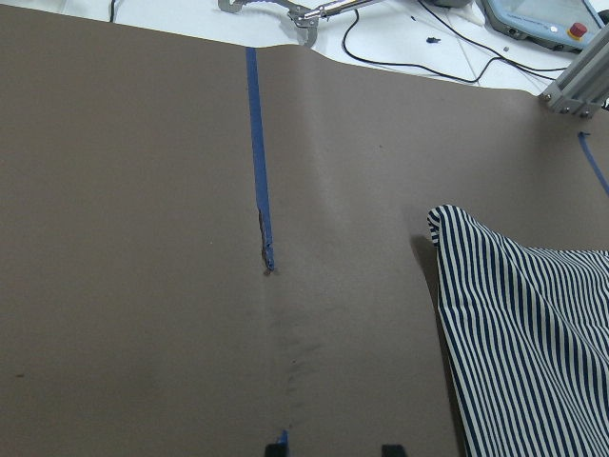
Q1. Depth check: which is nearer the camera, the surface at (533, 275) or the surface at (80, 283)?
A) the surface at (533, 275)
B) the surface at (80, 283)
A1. B

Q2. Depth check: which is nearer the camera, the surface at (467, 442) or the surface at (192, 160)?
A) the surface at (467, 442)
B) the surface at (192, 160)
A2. A

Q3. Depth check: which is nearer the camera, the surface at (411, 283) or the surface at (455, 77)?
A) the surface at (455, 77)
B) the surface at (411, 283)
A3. B

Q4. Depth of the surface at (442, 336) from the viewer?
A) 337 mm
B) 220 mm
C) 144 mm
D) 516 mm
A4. A

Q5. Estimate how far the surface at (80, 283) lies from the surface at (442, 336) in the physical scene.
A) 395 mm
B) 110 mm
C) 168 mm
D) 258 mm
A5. D

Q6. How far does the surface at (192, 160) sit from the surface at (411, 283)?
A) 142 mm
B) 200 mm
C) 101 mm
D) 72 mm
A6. B

